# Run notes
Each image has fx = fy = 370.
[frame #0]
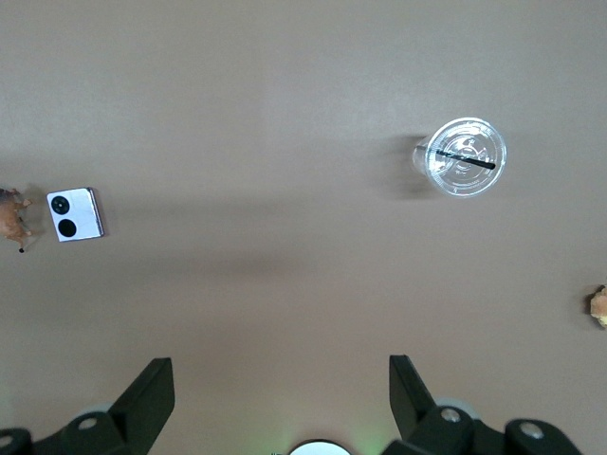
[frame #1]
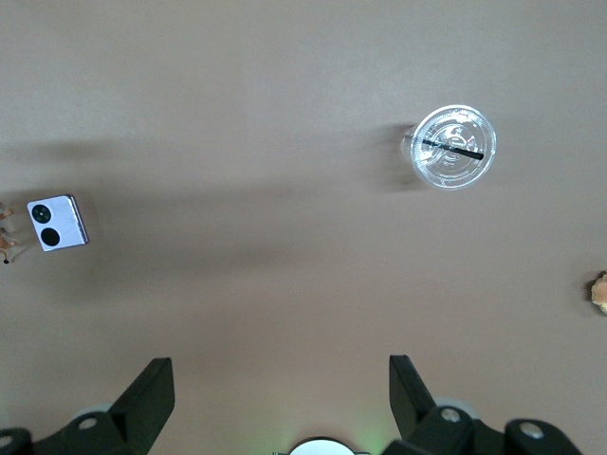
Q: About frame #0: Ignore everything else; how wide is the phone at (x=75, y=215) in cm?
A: 8.2 cm.
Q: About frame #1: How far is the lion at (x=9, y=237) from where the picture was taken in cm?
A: 62.5 cm.
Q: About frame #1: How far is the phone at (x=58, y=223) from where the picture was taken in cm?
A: 59.6 cm.
